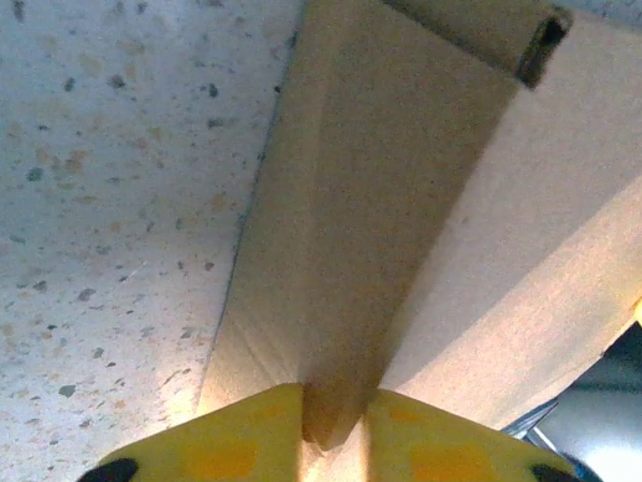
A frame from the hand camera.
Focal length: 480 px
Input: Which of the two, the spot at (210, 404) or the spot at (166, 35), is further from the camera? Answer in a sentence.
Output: Seen from the camera, of the spot at (210, 404) and the spot at (166, 35) the further one is the spot at (210, 404).
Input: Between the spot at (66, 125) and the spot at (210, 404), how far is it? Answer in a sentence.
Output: The 3D distance between the spot at (210, 404) and the spot at (66, 125) comes to 0.089 m.
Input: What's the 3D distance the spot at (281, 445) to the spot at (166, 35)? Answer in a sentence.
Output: The spot at (166, 35) lies at a distance from the spot at (281, 445) of about 0.060 m.
